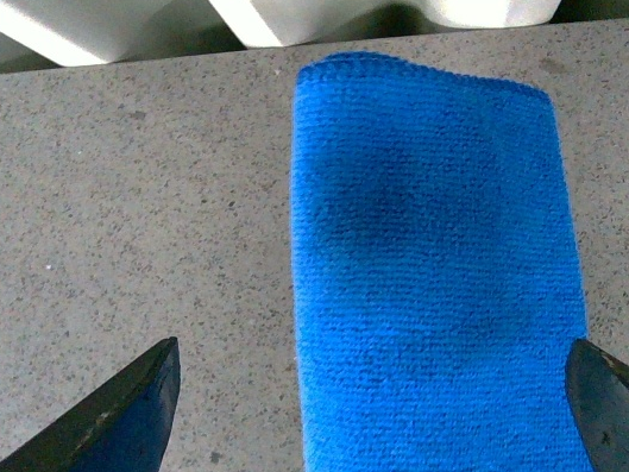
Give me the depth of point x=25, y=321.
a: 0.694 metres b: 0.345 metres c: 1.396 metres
b
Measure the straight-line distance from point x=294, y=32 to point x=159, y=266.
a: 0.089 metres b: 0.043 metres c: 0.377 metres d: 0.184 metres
d
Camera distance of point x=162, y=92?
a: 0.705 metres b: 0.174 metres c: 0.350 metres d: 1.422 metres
c
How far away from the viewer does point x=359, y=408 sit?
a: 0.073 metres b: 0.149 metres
b
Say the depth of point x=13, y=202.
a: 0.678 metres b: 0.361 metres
b
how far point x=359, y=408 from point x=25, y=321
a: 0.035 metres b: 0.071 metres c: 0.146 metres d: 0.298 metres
d
